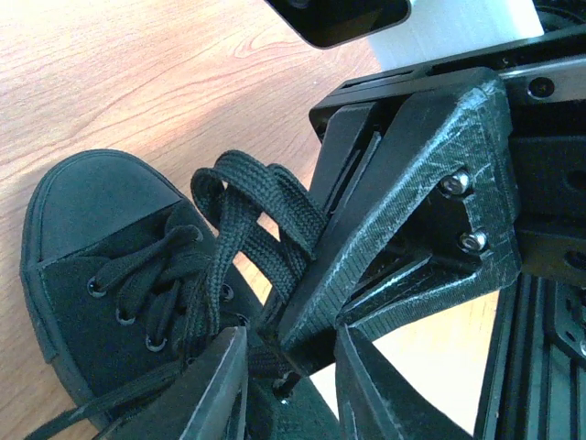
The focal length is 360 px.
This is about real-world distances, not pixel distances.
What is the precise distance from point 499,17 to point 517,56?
0.045ft

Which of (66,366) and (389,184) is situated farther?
(66,366)

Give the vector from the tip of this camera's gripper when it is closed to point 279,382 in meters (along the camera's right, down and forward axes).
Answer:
(-0.004, 0.025, 0.036)

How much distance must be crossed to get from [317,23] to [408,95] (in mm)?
36

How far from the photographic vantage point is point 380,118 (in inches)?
4.41

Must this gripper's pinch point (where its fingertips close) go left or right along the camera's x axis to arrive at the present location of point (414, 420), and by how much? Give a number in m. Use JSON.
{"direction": "right", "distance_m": 0.019}

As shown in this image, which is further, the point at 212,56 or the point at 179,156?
the point at 212,56

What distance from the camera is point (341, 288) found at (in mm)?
91

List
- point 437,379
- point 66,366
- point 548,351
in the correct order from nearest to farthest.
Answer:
1. point 66,366
2. point 437,379
3. point 548,351

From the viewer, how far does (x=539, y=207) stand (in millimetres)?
104

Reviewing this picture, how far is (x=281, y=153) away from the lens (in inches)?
11.27

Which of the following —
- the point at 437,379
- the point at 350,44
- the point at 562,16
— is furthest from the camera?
the point at 350,44

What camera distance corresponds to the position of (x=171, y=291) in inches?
5.73

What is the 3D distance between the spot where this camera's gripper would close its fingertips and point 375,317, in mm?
25

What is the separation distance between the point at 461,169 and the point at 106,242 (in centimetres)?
13.9

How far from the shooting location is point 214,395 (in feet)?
0.216

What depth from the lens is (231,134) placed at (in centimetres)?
27.4

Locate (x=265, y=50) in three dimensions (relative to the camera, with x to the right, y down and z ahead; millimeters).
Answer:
(-24, -166, 347)

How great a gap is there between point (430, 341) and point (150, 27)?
332 millimetres

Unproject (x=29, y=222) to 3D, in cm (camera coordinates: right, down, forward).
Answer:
(-11.0, 0.0, 15.0)

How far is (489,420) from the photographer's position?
0.246m

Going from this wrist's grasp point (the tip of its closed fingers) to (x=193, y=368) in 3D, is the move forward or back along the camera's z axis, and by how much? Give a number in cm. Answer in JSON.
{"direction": "back", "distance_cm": 2.4}

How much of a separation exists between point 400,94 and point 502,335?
270mm

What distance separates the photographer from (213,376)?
0.069 meters

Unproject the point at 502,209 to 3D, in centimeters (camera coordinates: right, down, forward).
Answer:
(6.1, -0.4, 10.1)

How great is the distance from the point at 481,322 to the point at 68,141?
32.4cm

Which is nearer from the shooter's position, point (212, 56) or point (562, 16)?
point (562, 16)
